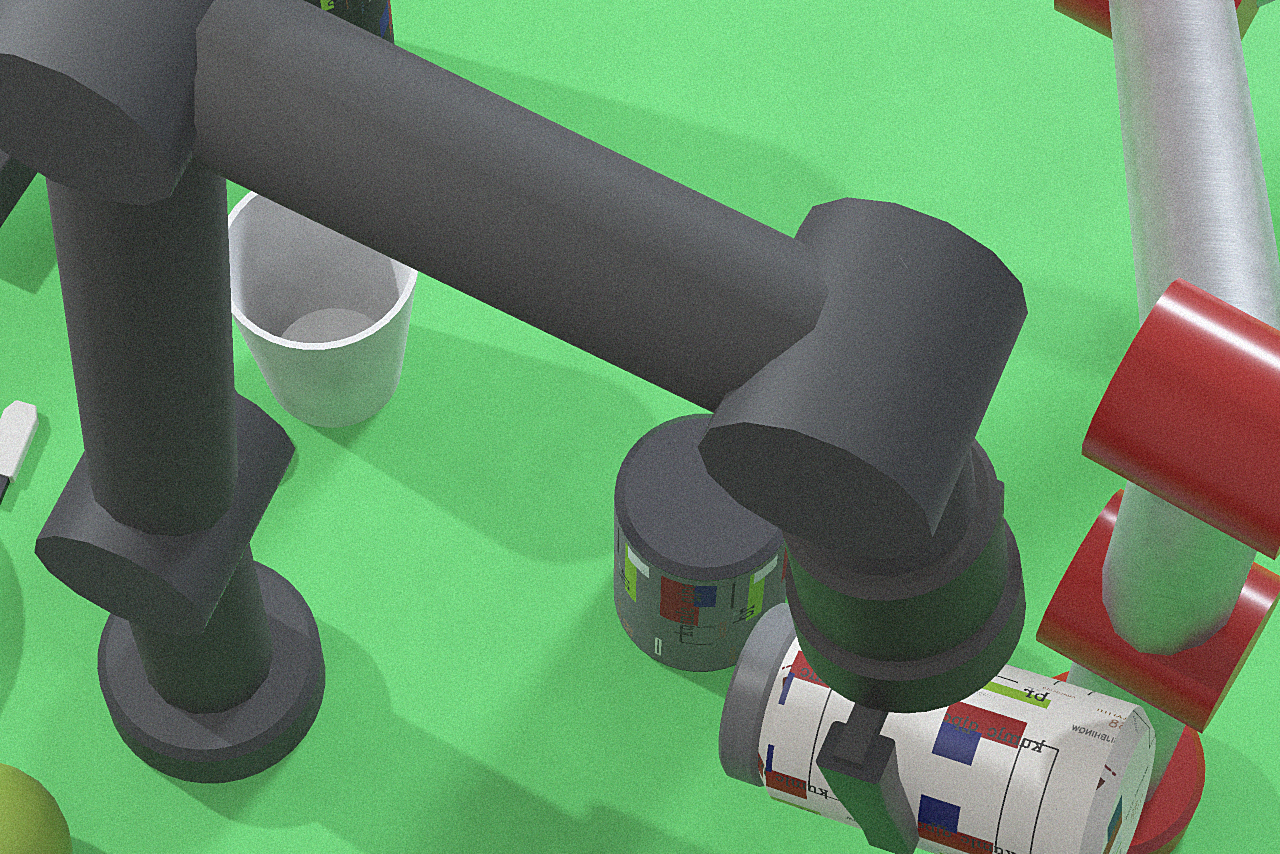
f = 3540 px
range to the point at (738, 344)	0.99 metres
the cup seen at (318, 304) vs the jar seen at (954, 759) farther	the cup
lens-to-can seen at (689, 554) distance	1.41 metres
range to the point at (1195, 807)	1.45 metres
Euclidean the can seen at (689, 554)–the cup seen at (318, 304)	0.25 metres
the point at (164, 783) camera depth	1.49 metres
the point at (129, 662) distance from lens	1.47 metres
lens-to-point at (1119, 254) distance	1.60 metres
